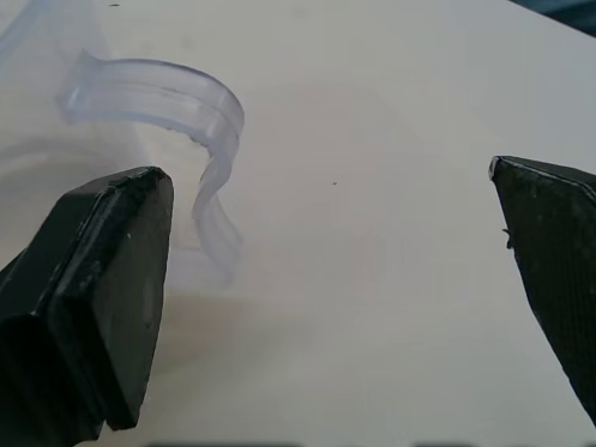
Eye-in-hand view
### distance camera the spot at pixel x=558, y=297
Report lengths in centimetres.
About 8.0 centimetres from the camera.

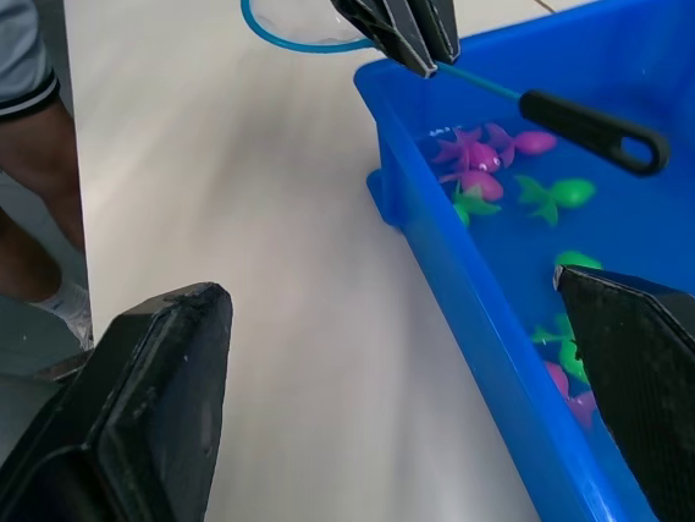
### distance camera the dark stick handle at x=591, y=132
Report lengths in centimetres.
About 13.8 centimetres from the camera.

